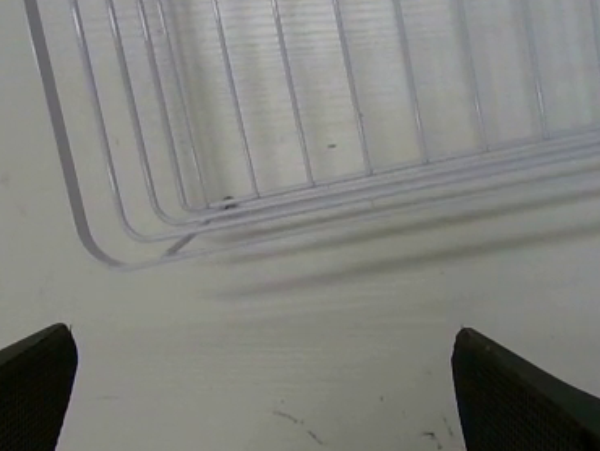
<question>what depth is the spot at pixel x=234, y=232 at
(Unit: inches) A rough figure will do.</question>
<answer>15 inches.</answer>
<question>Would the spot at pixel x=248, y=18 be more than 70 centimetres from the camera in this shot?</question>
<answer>No.</answer>
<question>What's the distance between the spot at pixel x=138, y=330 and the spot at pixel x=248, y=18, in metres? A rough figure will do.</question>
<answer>0.19 metres.</answer>
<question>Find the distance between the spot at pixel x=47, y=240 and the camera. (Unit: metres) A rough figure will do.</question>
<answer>0.39 metres.</answer>
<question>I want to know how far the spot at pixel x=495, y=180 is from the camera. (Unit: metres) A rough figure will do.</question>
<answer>0.35 metres.</answer>
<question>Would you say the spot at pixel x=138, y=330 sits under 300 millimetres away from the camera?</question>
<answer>No.</answer>
